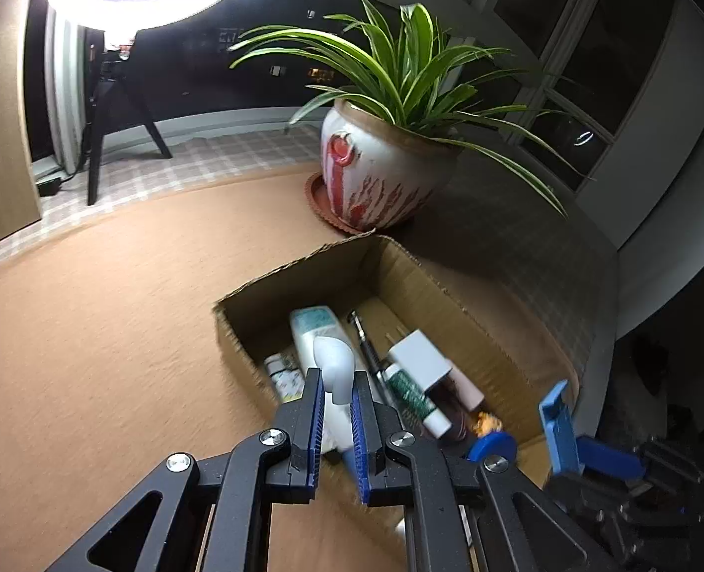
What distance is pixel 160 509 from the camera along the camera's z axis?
1.73 inches

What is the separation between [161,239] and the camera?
0.895 feet

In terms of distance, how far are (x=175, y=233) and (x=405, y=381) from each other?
270 millimetres

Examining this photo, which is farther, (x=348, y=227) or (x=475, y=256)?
(x=475, y=256)

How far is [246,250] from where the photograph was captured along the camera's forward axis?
300 millimetres

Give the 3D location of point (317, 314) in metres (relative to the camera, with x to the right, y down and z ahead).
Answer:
(-0.027, 0.022, 0.239)

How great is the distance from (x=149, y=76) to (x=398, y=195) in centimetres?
44.1

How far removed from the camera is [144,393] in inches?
7.11

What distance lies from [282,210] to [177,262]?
144 millimetres

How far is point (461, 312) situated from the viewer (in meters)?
0.25

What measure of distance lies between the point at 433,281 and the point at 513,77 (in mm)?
1345

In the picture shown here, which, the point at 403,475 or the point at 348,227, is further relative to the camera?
the point at 348,227

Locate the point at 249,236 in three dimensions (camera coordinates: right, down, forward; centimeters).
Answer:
(-11.0, -5.4, 31.3)

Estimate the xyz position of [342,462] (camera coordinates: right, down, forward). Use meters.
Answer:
(-0.006, 0.127, 0.195)

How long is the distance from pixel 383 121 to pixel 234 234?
0.19 meters

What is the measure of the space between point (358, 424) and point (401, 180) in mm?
253

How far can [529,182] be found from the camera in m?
0.19

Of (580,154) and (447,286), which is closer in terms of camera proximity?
(447,286)

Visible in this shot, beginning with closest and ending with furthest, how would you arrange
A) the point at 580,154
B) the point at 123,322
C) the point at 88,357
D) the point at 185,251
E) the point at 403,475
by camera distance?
the point at 403,475 < the point at 88,357 < the point at 123,322 < the point at 185,251 < the point at 580,154

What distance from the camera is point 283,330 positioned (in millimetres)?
249

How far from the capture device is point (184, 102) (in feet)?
1.32

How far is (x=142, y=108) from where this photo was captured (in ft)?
0.95

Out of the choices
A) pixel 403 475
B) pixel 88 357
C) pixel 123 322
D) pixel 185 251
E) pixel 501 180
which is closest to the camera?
pixel 403 475
